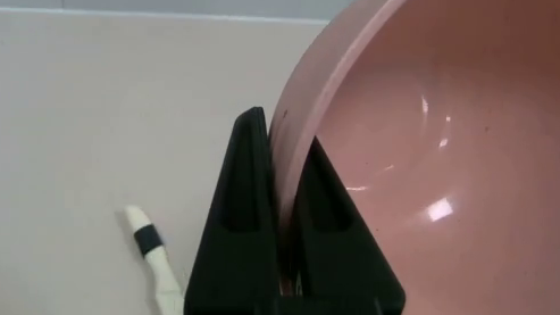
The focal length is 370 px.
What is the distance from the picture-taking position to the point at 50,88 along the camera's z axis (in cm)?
46.5

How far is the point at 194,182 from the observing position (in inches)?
17.58

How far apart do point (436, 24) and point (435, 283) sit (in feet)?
0.33

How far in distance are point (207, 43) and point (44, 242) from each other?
0.43m

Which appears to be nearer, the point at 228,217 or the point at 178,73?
the point at 228,217

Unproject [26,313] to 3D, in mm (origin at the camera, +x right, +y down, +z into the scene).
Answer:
(-215, 133, 301)

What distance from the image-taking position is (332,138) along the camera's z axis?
144 mm

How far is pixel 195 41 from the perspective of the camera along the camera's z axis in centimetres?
64.2

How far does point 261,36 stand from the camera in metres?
0.72

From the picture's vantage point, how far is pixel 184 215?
413 mm

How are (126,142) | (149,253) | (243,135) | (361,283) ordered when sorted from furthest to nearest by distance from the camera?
1. (126,142)
2. (149,253)
3. (243,135)
4. (361,283)

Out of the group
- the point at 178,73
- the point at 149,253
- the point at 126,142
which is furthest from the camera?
the point at 178,73

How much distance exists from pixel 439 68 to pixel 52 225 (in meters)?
0.37

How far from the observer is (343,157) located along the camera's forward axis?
15.1cm

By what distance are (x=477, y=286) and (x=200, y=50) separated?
569mm

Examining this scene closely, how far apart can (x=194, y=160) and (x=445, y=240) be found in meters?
0.35

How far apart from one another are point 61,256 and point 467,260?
1.111ft

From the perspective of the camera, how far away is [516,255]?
160mm

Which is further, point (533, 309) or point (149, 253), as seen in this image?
point (149, 253)

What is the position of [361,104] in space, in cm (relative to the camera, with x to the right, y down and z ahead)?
(3.1, -2.1, 14.6)

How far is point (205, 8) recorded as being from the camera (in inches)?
26.45

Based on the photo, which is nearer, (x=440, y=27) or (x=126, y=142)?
(x=440, y=27)

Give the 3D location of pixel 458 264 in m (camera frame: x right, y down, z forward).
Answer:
(0.073, 0.044, 0.162)
